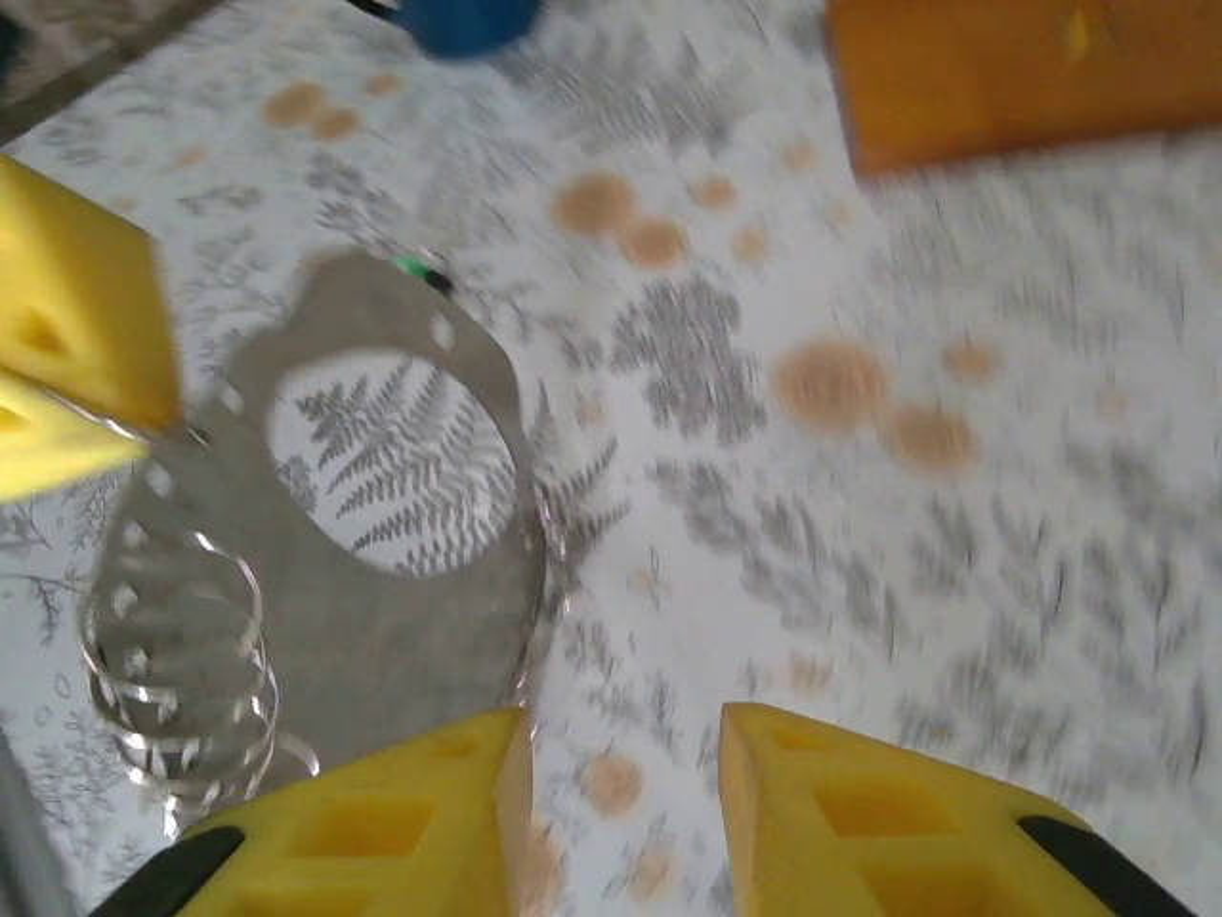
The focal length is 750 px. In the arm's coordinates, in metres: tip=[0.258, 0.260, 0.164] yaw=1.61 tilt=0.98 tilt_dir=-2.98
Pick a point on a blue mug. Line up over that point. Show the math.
Blue mug: at (451, 29)
Where the gripper would land: (710, 828)
Gap right in the picture ≈ -0.109 m
Gap up in the picture ≈ 0.394 m
Picture right, in the arm's axes = (cos(yaw), sin(yaw)) = (cos(1.61), sin(1.61)) = (-0.039, 0.999)
Picture up, in the arm's axes = (-sin(yaw), cos(yaw)) = (-0.999, -0.039)
Move = gap right × picture right + gap up × picture up = -0.109 × (-0.039, 0.999) + 0.394 × (-0.999, -0.039) = (-0.389, -0.124) m
Goal = tip + move = (0.258, 0.260) + (-0.389, -0.124) = (-0.131, 0.136) m
Length of the move = √((-0.389)² + (-0.124)²) = 0.408 m
Lined up to begin with (within 0.02 m)? 0.408 ≥ 0.02, so no
